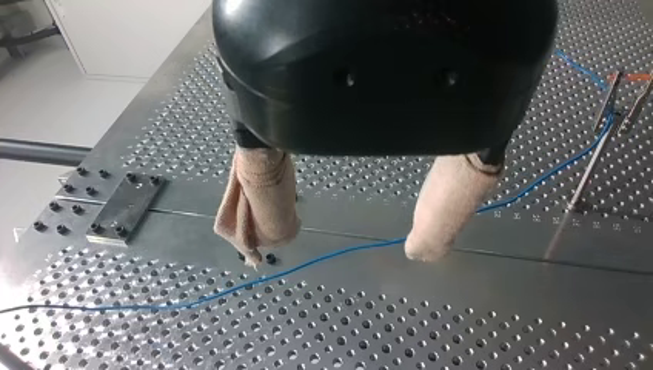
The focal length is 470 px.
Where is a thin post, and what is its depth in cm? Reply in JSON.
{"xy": [590, 164], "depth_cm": 46.6}
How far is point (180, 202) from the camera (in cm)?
54.4
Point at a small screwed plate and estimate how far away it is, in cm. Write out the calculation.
Pixel: (123, 208)
Edge pixels: (103, 243), (148, 176)
Size in the image = sqrt((148 - 103)**2 + (243 - 176)**2) = 81 px
Real size ~ 9.8 cm
Distance = focal length * real size / size in the image = 470 * 9.8 / 81 = 56.9 cm
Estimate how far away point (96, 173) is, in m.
0.58
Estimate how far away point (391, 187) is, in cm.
54.5
